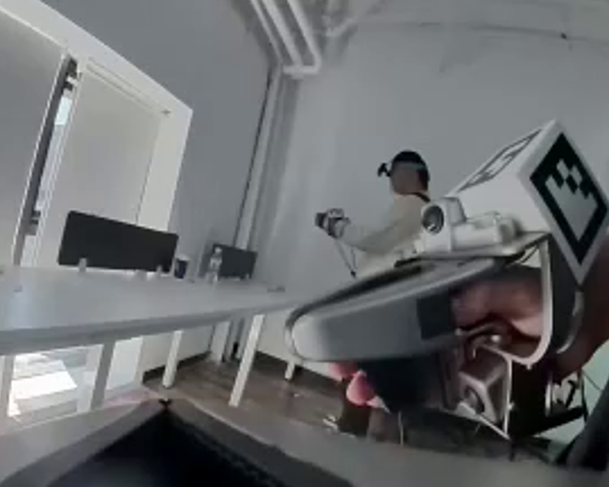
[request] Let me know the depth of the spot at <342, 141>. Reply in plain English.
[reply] Roughly 3.51 m.
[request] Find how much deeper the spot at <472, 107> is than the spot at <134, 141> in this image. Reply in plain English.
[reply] It's 1.61 m deeper.
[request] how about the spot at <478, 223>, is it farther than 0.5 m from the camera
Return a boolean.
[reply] False
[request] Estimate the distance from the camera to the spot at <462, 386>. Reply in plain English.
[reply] Maybe 0.21 m.
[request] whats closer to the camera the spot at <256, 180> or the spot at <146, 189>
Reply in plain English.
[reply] The nearer one is the spot at <146, 189>.
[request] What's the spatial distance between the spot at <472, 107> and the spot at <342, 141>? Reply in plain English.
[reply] Somewhere around 1.34 m.
